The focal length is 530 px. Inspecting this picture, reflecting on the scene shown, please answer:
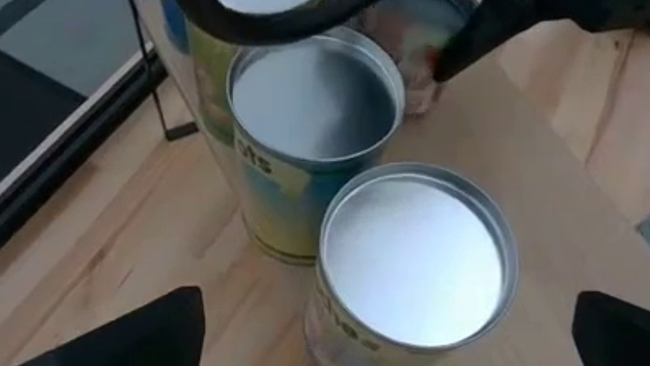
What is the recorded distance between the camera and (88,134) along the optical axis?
1.481 ft

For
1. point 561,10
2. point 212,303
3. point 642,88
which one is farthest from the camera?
point 642,88

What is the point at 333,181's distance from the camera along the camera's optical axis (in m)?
0.20

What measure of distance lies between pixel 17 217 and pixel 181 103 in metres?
0.17

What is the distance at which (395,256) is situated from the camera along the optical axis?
17.3cm

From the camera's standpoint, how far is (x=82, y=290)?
0.40 meters

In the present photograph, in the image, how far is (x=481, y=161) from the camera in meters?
0.32

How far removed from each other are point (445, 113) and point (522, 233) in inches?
3.56

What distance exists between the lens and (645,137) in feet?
1.75

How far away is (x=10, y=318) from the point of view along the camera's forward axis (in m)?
0.38

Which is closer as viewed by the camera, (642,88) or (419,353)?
(419,353)

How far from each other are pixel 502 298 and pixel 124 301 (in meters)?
0.31

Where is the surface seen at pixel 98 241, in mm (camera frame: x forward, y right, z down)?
(418, -176, 46)

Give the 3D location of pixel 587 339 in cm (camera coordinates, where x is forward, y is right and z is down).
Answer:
(9.9, 5.2, 3.1)

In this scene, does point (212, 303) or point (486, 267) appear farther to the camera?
point (212, 303)

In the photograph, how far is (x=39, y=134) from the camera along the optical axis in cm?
142.3

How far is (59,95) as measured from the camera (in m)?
1.50

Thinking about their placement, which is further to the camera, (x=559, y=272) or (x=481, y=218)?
(x=559, y=272)

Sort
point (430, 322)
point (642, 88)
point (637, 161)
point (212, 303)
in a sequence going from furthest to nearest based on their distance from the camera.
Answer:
point (642, 88) → point (637, 161) → point (212, 303) → point (430, 322)

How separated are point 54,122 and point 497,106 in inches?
54.53

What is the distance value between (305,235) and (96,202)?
0.862 feet

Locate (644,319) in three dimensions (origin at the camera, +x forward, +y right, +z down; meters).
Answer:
(0.085, 0.055, 0.023)

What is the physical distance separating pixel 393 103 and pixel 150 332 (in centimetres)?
14.7
